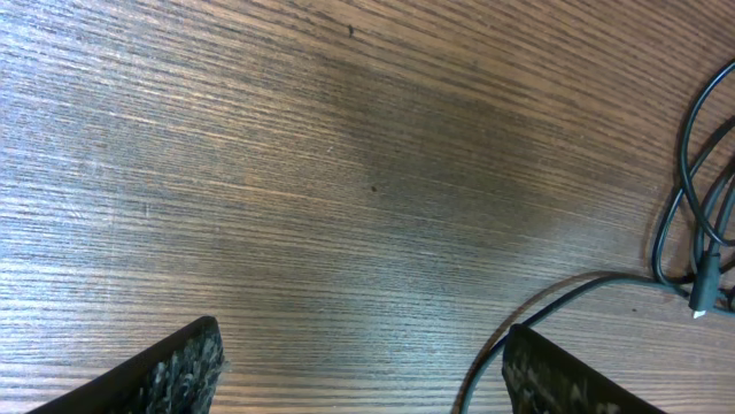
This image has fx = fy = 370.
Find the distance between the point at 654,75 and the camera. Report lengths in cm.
15.3

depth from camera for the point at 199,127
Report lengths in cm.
11.0

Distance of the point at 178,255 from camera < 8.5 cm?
no

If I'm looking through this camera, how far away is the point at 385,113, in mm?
125

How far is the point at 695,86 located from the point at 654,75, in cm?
2.6

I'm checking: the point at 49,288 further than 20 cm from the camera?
no

